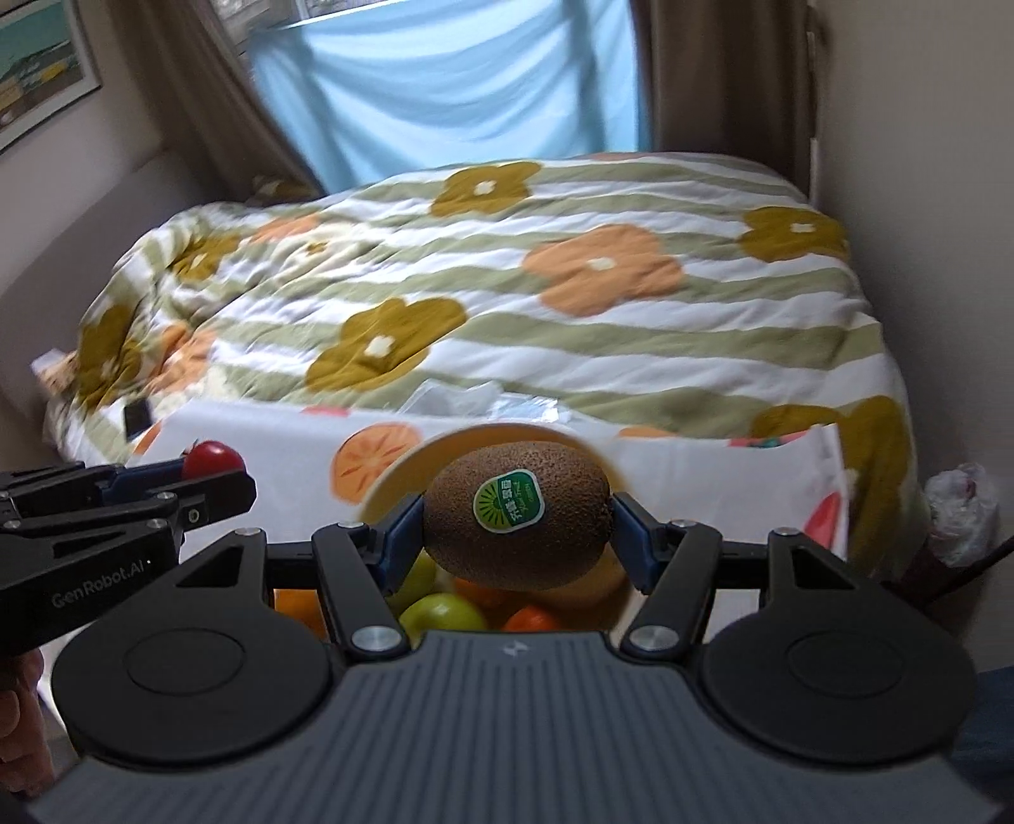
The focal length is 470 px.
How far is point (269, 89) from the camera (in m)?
1.294
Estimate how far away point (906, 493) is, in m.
0.428
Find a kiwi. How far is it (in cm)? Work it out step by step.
Location: (517, 514)
Edge pixels: (424, 516), (611, 516)
Size in pixels = 611 − 424 = 187 px
Real size ≈ 5.0 cm
Distance from the camera = focal length × real size / size in pixels = 470 × 5.0 / 187 = 12.6 cm
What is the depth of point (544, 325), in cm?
73.2
